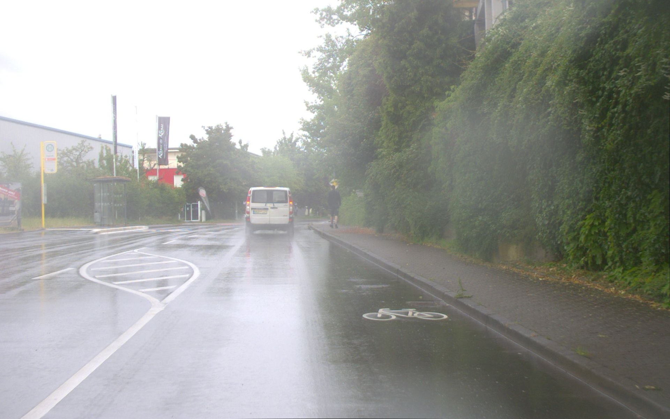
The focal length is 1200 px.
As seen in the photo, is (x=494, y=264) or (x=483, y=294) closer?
(x=483, y=294)

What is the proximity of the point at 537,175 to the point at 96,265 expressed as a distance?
902 centimetres

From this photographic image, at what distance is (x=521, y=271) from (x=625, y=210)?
3969 mm

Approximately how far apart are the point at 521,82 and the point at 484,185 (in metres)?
4.03

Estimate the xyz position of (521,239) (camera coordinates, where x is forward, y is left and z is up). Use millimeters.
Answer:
(20759, -3276, -596)

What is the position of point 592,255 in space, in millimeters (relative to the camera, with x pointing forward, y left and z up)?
(17147, -3724, -716)

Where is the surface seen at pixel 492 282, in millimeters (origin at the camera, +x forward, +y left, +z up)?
(17199, -2295, -1112)

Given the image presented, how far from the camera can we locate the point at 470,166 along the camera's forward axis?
26159 mm

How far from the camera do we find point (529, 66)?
18.7 meters

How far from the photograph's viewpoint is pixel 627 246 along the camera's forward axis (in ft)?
50.6

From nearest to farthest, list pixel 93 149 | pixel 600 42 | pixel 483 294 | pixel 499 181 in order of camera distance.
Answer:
pixel 600 42, pixel 483 294, pixel 499 181, pixel 93 149

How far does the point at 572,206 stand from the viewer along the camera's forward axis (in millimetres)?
17407

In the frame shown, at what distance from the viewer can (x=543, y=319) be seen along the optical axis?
41.1 feet

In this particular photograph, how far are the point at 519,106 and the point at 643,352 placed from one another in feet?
30.8

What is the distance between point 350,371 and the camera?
988 centimetres

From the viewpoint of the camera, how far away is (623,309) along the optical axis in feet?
42.8

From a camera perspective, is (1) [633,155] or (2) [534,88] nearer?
(1) [633,155]

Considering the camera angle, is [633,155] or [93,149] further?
[93,149]

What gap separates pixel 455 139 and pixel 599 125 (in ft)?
41.5

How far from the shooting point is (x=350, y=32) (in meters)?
58.0

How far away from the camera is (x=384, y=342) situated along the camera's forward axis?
38.2 metres

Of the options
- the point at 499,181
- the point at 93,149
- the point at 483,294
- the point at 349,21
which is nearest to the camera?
the point at 483,294

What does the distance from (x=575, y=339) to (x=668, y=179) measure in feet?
12.2
